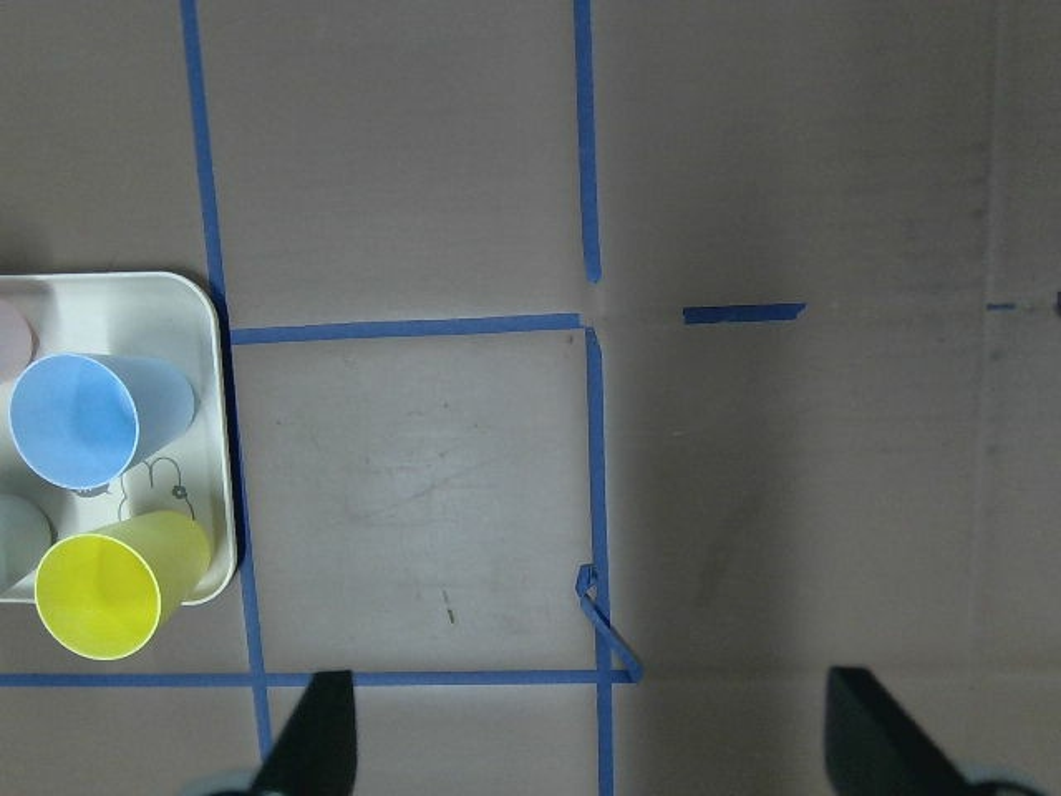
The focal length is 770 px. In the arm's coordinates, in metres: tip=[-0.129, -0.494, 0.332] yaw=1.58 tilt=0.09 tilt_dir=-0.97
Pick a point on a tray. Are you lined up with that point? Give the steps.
Tray: pixel (150, 314)
Where the gripper would land: (592, 410)
Error right in the picture ≈ -0.285 m
Error up in the picture ≈ 0.065 m
Picture right, in the arm's axes = (cos(yaw), sin(yaw)) = (cos(1.58), sin(1.58)) = (-0.009, 1.000)
Picture up, in the arm's axes = (-sin(yaw), cos(yaw)) = (-1.000, -0.009)
Move = error right × picture right + error up × picture up = -0.285 × (-0.009, 1.000) + 0.065 × (-1.000, -0.009) = (-0.062, -0.286) m
Target = tip + move = (-0.129, -0.494) + (-0.062, -0.286) = (-0.191, -0.780) m
Length of the move = √((-0.062)² + (-0.286)²) = 0.293 m
Lined up (within 0.02 m)? 0.293 ≥ 0.02, so no
